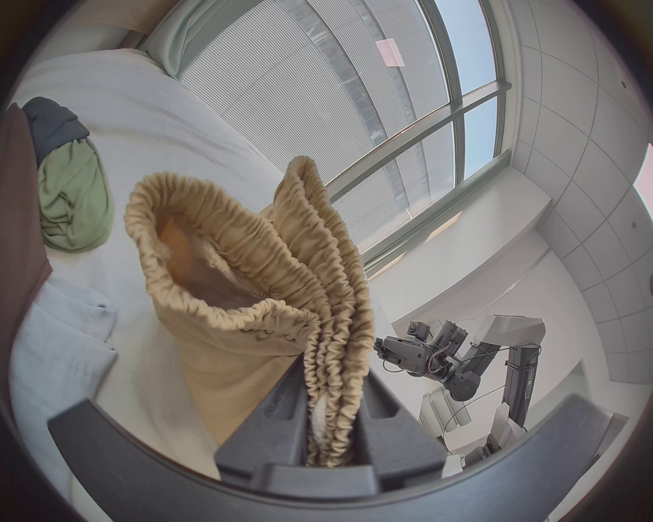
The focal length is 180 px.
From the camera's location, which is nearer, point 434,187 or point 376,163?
point 376,163

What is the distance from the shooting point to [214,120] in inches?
21.58

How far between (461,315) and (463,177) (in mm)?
1857

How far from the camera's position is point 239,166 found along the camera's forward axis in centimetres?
51.6

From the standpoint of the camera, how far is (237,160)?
0.521m

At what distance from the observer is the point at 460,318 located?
2.043 metres

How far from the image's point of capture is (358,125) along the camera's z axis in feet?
3.544

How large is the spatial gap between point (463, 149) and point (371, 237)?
150.3cm

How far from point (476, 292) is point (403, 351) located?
2.706m

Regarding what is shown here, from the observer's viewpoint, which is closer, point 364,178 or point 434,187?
point 364,178

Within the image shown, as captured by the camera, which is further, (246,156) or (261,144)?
(261,144)

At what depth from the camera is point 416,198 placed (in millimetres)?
1741

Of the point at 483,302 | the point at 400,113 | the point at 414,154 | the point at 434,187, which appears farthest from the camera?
the point at 483,302

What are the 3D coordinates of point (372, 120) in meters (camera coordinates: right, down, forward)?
(0.345, -1.053, 1.072)

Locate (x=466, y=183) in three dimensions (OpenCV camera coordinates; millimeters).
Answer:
(1702, -955, 1670)

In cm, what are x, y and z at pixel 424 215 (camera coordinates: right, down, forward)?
(113.3, -53.4, 183.0)

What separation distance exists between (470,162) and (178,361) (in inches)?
108.33

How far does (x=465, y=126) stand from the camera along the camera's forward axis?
3.978 feet

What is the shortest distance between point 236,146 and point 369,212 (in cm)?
135.5

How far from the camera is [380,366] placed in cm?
51.3

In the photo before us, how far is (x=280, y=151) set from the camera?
3.410ft

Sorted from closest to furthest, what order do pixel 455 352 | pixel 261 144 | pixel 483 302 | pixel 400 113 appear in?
pixel 455 352
pixel 261 144
pixel 400 113
pixel 483 302

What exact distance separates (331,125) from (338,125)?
55 mm
